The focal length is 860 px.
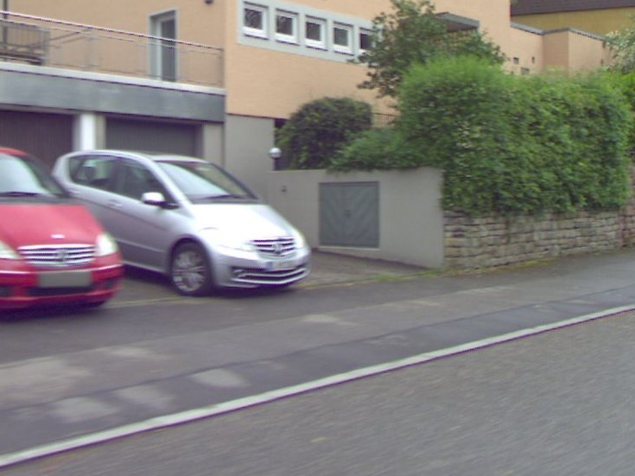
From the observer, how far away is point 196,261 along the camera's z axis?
971cm

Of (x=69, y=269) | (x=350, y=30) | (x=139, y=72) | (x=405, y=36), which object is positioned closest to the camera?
(x=69, y=269)

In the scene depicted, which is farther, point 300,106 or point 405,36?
point 405,36

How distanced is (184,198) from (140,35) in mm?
9561

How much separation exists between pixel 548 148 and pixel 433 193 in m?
2.44

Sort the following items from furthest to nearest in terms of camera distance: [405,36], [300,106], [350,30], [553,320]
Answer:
[350,30]
[405,36]
[300,106]
[553,320]

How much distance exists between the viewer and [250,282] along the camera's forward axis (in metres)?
9.77

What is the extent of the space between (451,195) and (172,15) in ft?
25.1

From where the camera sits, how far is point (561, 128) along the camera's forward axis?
15995mm

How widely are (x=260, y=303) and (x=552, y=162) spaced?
823 centimetres

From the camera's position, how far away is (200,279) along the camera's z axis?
977 centimetres

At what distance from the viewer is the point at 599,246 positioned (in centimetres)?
1777

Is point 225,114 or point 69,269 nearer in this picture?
point 69,269

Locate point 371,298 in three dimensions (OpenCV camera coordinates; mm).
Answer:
(559, 649, 10136)

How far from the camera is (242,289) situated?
33.8 ft

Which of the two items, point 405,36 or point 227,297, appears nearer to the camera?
point 227,297

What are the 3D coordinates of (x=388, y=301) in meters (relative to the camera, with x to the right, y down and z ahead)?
(0.73, 0.67, 9.99)

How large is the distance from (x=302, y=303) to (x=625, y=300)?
3.99m

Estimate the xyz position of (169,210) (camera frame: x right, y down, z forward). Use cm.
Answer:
(-173, -30, 999)

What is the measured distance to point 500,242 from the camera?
48.7 ft

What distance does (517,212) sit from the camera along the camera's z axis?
1532 centimetres

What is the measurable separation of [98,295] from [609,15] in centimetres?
4131

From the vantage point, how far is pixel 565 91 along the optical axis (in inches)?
625
